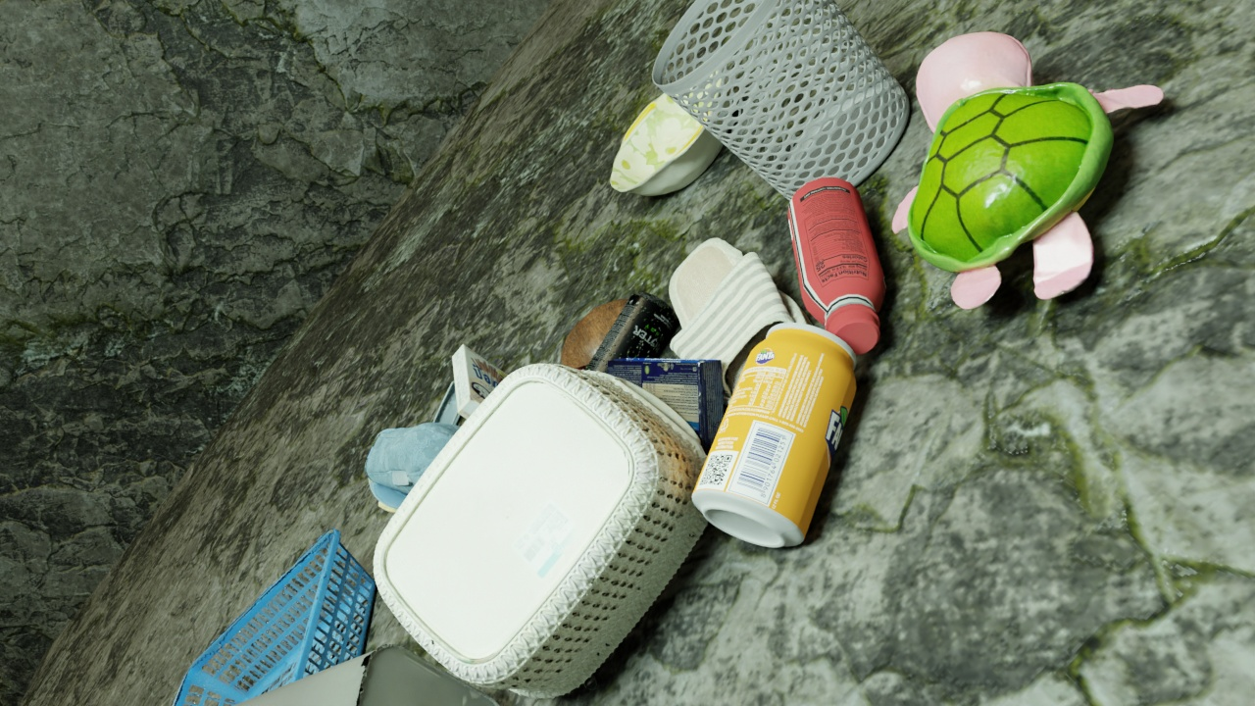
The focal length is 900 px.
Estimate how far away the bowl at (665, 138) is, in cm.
110.5
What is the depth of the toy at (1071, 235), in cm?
60.2
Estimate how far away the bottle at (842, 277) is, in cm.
69.5
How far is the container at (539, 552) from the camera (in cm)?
65.6
